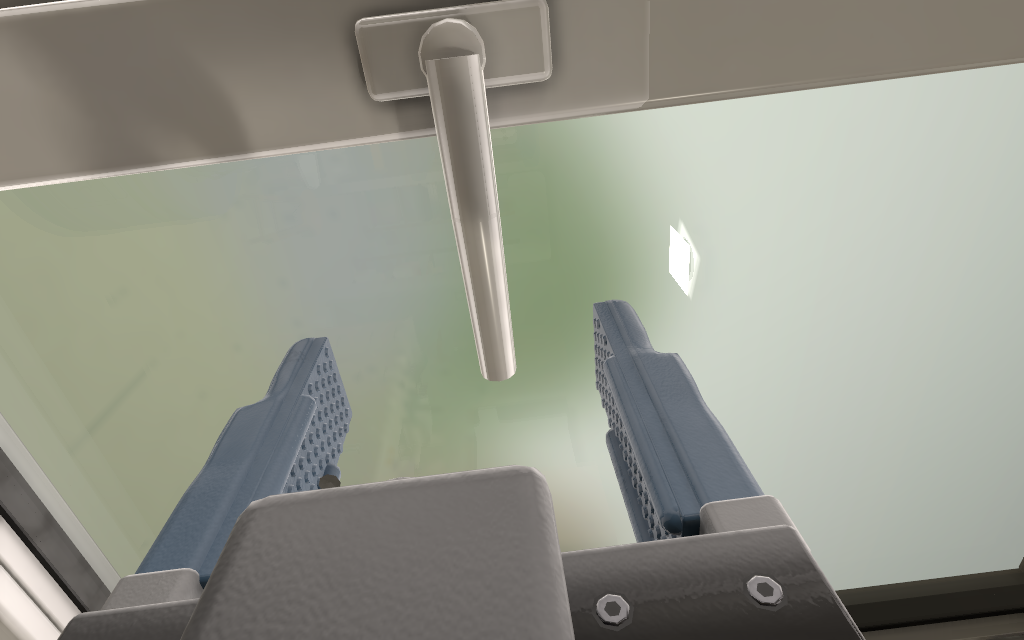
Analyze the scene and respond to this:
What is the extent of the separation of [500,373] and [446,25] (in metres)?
0.125

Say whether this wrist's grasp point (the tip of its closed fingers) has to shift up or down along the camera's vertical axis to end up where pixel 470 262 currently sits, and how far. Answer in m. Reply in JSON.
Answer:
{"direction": "up", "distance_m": 0.032}

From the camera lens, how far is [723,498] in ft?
0.284

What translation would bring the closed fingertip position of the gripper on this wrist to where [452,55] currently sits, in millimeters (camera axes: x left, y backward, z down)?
(5, -8, -92)

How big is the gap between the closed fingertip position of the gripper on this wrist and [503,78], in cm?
11.1

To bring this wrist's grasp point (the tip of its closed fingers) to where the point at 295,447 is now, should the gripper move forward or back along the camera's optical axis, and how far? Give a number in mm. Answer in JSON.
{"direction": "back", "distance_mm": 44}

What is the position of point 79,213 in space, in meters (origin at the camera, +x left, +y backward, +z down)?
(0.253, -0.318, -0.062)

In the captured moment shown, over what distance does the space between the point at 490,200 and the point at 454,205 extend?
1.2cm

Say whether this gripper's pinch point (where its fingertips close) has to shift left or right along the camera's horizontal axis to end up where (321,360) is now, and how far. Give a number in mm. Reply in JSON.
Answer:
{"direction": "left", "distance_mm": 37}

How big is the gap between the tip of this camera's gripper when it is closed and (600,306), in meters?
0.041

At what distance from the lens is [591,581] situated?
0.066m

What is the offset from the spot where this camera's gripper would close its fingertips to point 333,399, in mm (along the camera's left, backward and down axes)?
(36, 9, 10)

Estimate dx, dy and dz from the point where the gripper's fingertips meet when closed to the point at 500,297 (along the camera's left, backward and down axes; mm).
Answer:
(-9, -47, -20)

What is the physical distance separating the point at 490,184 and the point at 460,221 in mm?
16

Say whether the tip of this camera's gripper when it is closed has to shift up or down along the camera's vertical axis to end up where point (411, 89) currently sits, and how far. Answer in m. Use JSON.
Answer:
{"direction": "up", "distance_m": 0.097}

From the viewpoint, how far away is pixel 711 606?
0.204ft

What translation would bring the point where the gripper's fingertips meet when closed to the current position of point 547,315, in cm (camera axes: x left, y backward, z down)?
(-3.7, -21.2, -1.5)

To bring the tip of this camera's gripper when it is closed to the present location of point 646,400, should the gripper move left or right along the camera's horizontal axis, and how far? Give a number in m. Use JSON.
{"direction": "right", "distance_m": 0.040}

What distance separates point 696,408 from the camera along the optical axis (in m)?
0.107

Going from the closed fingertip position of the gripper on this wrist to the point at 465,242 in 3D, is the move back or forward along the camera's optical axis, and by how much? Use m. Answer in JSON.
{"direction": "forward", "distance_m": 0.033}
